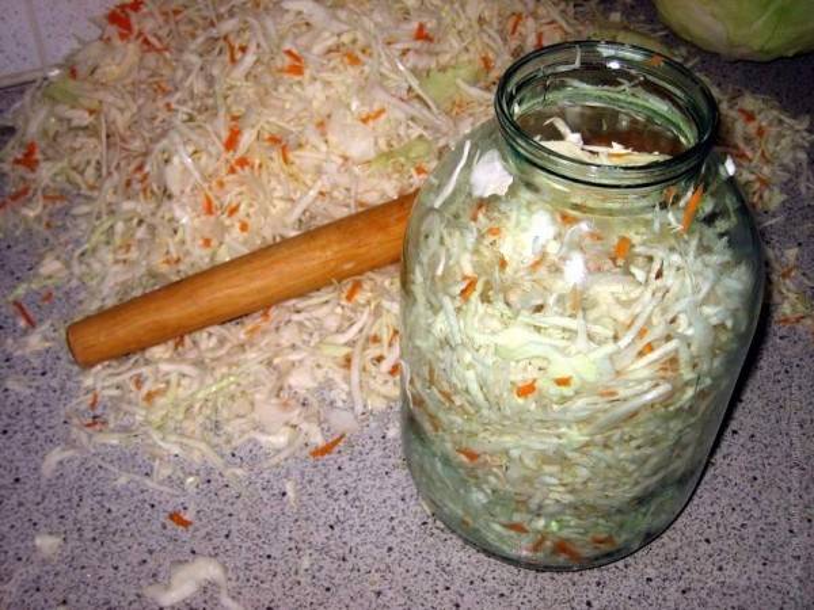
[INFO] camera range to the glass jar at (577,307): 497 millimetres
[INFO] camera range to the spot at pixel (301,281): 656 millimetres
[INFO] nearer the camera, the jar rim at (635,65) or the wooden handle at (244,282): The jar rim
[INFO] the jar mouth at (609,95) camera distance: 539 millimetres
